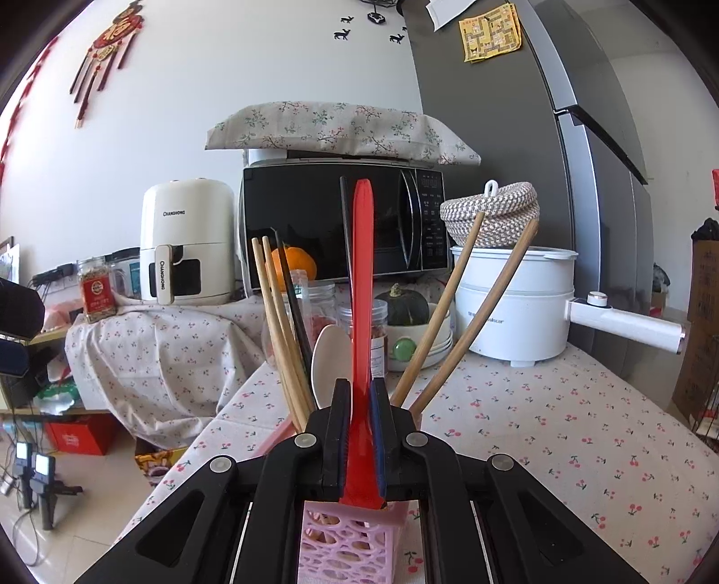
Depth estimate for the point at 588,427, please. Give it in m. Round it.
0.21 metres
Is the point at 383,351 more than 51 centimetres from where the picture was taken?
No
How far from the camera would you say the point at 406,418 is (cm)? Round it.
9 centimetres
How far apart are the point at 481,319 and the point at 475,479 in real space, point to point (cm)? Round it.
7 centimetres
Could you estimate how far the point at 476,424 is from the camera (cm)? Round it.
27 centimetres
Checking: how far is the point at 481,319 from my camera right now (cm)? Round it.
12 centimetres
